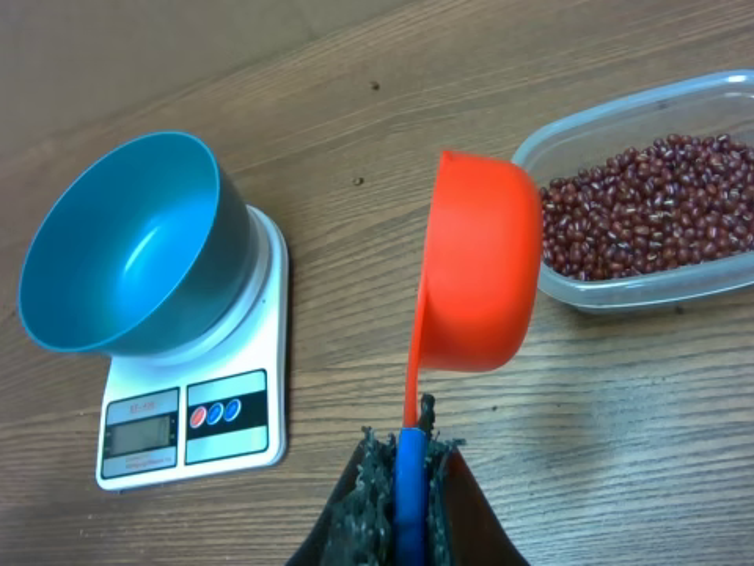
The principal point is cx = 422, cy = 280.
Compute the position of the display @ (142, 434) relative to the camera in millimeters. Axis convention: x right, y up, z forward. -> [-204, -112, 367]
